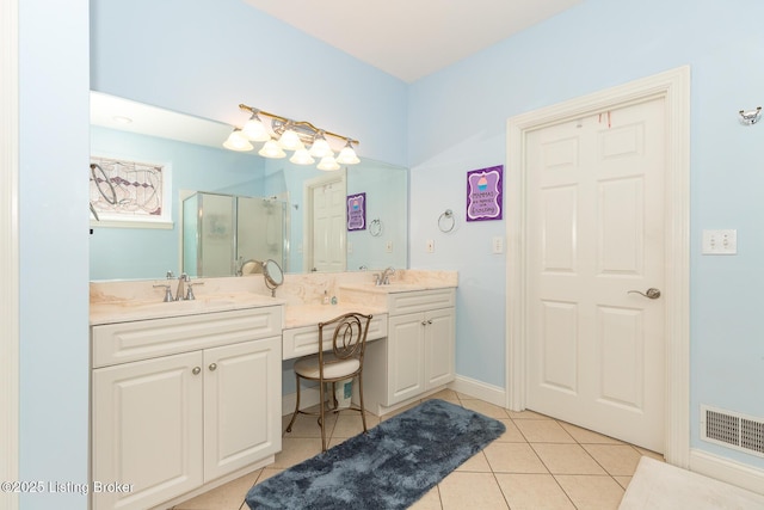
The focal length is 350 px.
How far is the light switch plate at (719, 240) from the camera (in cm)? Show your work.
Endpoints: (702, 242), (737, 242)
Actual span ≈ 17.6 cm
Span in pixels = 737 - 702 = 35 px
Depth = focal length * actual span / span in pixels = 350 * 17.6 / 35 = 176.0 cm
